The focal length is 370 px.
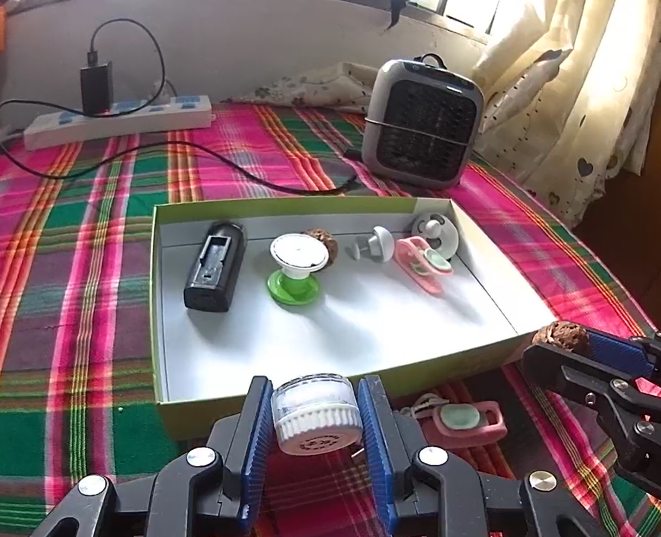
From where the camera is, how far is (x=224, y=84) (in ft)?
1.74

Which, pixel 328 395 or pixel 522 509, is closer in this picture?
pixel 522 509

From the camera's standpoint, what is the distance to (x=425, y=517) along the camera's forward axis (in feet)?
0.20

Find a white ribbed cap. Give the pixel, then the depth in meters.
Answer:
(316, 414), 0.097 meters

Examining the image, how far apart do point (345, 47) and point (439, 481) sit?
65.9cm

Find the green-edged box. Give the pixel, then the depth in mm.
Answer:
[210, 368], 177 mm

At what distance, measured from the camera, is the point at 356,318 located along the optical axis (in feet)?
0.74

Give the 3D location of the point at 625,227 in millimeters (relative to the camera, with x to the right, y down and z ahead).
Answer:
(840, -134, 791)

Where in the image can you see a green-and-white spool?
[297, 264]

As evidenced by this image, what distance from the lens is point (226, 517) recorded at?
59mm

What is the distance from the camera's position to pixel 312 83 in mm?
529

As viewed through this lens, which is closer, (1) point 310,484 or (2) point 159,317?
(1) point 310,484

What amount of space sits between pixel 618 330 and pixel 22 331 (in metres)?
0.49

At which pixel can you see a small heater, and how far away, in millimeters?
(422, 124), 348 millimeters

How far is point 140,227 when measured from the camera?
0.827 feet

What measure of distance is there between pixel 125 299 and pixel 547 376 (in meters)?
0.23

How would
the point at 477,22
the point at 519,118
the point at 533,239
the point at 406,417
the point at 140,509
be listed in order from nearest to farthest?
the point at 140,509 < the point at 406,417 < the point at 533,239 < the point at 477,22 < the point at 519,118

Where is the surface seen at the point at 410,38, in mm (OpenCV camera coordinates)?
(155, -435, 586)

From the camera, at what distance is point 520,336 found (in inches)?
7.58

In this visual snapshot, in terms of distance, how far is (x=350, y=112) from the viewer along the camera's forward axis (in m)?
0.57

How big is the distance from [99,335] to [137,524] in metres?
0.15
